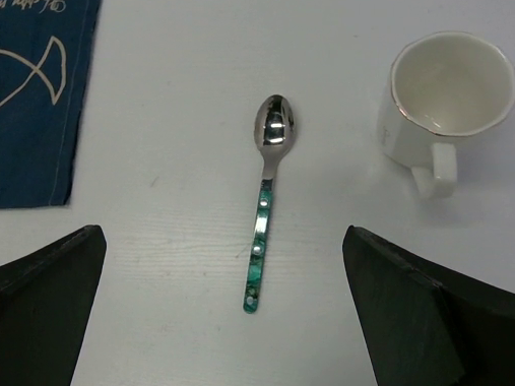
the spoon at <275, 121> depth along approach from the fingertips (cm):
21.9
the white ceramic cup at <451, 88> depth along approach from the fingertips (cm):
18.6
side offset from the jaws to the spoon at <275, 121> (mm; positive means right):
52
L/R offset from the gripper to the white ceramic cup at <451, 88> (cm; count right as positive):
18.7
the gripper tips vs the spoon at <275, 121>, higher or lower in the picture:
lower
